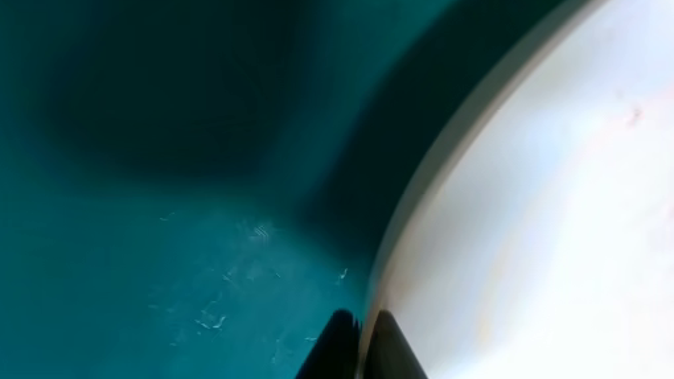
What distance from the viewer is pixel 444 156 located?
9.3 centimetres

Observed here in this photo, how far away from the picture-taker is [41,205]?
9.5 cm

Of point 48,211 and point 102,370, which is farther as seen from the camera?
point 102,370

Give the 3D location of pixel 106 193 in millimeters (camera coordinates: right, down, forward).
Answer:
(-48, 1, 93)

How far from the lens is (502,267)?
0.347 ft

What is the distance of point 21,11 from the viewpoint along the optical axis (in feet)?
0.252

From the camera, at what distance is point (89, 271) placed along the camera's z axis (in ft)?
0.341

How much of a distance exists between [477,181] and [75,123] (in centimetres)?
8.4

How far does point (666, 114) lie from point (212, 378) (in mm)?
132

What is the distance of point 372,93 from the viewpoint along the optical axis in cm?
8.7

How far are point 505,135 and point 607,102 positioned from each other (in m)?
0.023

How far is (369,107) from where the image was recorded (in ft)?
0.288

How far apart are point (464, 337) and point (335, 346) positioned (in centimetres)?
4.9

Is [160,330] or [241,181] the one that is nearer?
[241,181]

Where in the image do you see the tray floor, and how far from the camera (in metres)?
(135, 205), 0.094 metres

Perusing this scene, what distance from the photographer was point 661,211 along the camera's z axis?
0.103 meters

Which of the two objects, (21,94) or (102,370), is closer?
(21,94)

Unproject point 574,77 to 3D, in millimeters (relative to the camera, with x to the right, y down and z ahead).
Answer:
(49, -23, 85)
